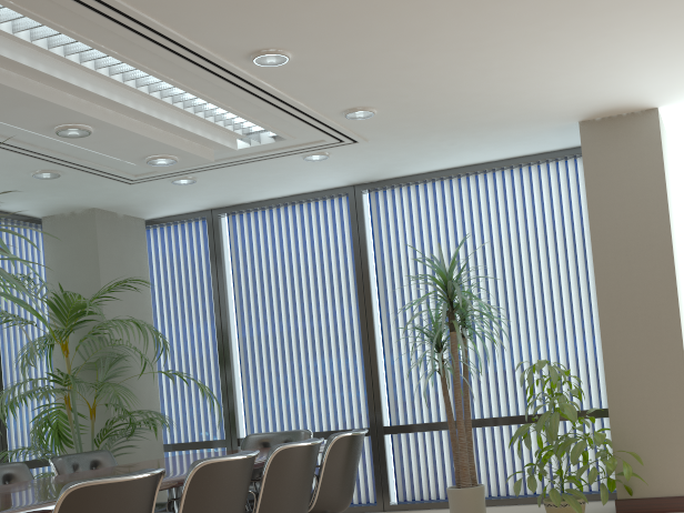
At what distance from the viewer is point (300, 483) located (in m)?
5.70

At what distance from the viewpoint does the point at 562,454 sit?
7649mm

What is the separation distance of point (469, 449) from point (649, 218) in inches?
92.7

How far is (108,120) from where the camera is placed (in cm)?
606

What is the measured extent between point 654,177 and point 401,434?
10.8ft

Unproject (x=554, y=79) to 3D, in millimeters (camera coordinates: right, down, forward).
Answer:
(1403, -1162, 6499)

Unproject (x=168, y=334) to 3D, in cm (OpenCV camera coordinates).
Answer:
(-174, 80, 997)

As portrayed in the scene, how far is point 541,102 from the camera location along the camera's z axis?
23.0ft

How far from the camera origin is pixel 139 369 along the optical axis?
9.55 metres

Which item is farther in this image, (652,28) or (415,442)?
(415,442)

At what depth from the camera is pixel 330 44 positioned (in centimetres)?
557

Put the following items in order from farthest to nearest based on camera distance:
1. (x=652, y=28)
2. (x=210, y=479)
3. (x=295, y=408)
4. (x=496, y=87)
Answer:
(x=295, y=408)
(x=496, y=87)
(x=652, y=28)
(x=210, y=479)

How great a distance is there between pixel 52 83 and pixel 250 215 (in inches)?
170

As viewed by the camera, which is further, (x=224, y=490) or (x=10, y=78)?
(x=10, y=78)

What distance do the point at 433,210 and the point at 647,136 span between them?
2.24 m

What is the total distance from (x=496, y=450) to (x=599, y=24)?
14.0 ft

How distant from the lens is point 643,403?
7201 millimetres

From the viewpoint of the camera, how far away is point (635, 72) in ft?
21.3

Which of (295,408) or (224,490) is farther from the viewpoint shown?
(295,408)

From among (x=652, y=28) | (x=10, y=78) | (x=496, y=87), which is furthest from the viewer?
(x=496, y=87)

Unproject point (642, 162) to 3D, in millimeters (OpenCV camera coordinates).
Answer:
(2280, -712, 7390)

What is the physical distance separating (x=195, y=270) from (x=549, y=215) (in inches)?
142

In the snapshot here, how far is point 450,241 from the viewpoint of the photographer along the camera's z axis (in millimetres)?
8944
